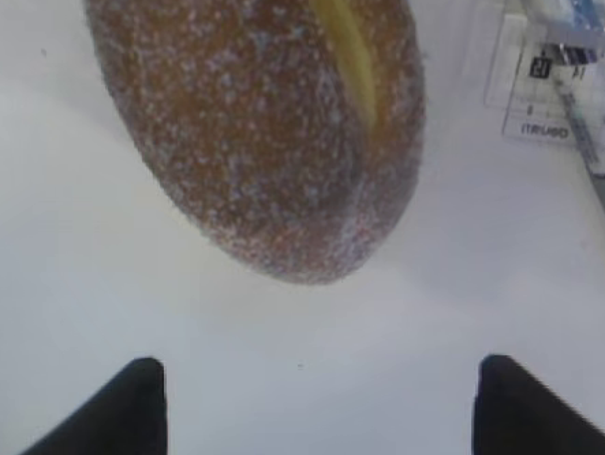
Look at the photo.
depth to point (77, 196):
7 in
depth at point (561, 200):
8 in
distance from camera to point (8, 23):
7 in
estimated depth of point (195, 215):
5 in
camera depth of point (462, 353):
8 in
point (485, 347) range from camera:
8 in
point (566, 396) distance from lens:
8 in
